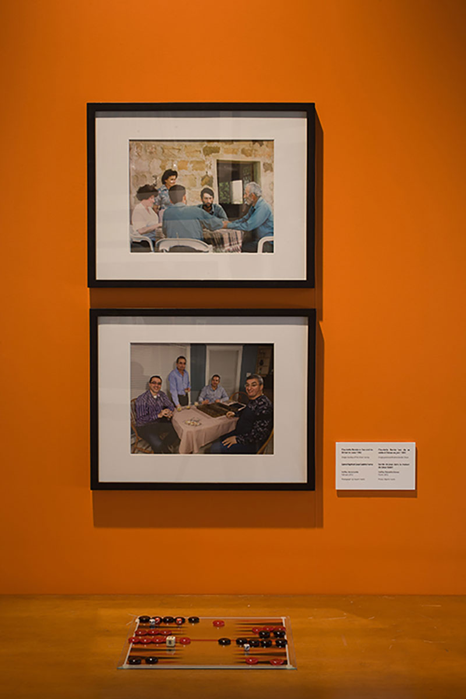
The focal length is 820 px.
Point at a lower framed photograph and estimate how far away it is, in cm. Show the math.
Position in the image: (203, 398)
Opposite edges: (92, 401), (314, 398)
Apparent span = √((314 - 92)² + (401 - 398)²) = 222 px
Real span ≈ 55.3 cm
Distance from the camera = focal length · real span / apparent span = 820 · 55.3 / 222 = 204.3 cm
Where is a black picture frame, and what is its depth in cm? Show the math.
Position in the image: (205, 268)
Opposite edges: (87, 191), (314, 207)
Apparent span = √((314 - 87)² + (207 - 191)²) = 228 px
Real span ≈ 55.9 cm
Distance from the camera = focal length · real span / apparent span = 820 · 55.9 / 228 = 201.0 cm
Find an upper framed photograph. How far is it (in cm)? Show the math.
Position in the image: (200, 195)
Opposite edges: (87, 193), (314, 195)
Apparent span = √((314 - 87)² + (195 - 193)²) = 227 px
Real span ≈ 55.8 cm
Distance from the camera = focal length · real span / apparent span = 820 · 55.8 / 227 = 201.6 cm
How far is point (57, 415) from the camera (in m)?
2.07
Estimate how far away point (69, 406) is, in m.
2.07
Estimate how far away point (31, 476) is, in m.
2.08
